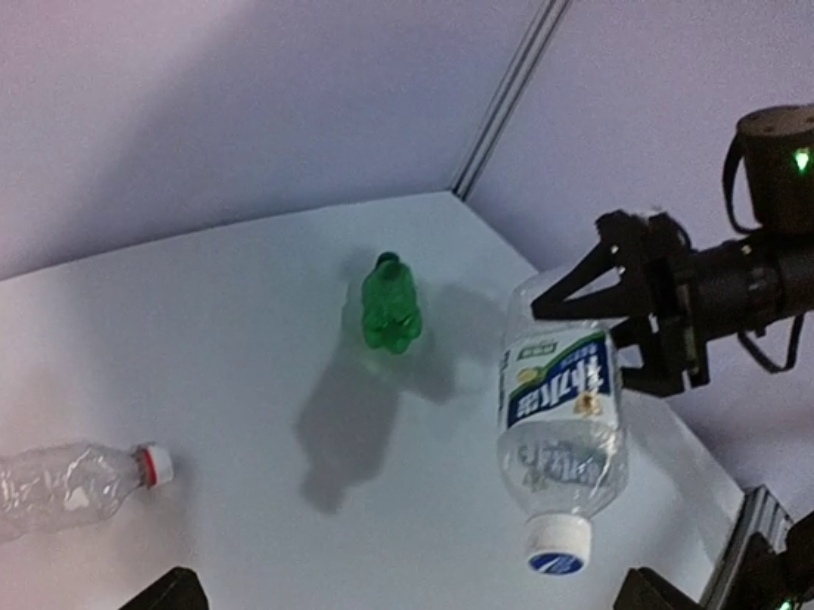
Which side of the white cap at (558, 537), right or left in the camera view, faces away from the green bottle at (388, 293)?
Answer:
right
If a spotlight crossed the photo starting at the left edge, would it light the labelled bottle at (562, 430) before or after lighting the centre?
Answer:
after
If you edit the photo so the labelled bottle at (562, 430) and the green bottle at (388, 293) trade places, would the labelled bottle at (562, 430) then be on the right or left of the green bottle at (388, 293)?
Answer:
left
